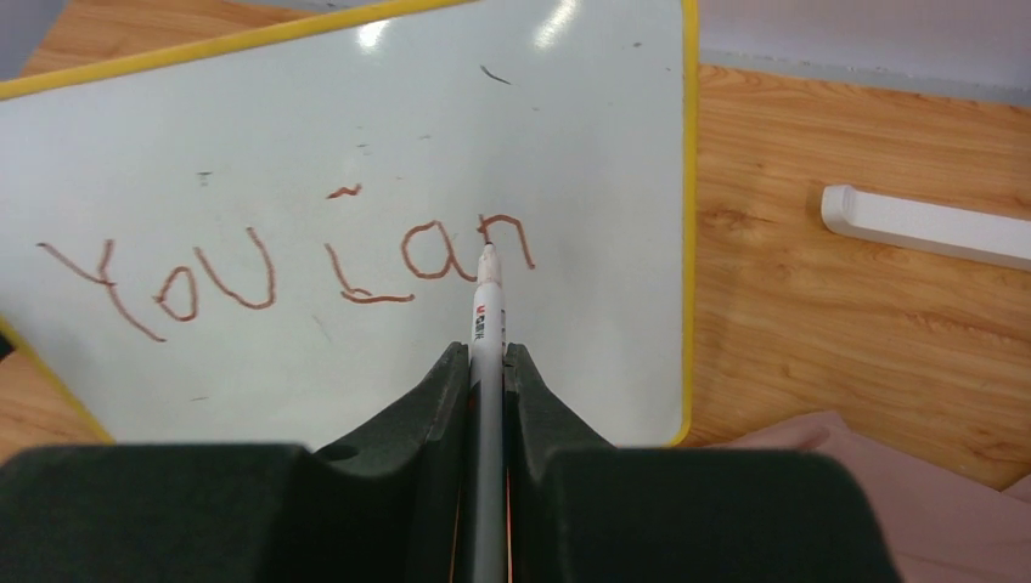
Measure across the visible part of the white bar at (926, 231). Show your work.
Physical size ≈ 3.4 cm
Edge pixels: (923, 251), (932, 204)
Size in pixels = sqrt((932 - 923)^2 + (251 - 204)^2) = 48 px
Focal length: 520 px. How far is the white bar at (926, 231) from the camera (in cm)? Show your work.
Distance = focal length * physical size / size in pixels = 520 * 3.4 / 48 = 36.8 cm
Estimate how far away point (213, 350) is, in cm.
27.8
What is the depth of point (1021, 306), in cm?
36.2
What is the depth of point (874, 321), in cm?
37.2
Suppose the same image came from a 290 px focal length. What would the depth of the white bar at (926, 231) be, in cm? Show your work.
Distance = focal length * physical size / size in pixels = 290 * 3.4 / 48 = 20.5 cm
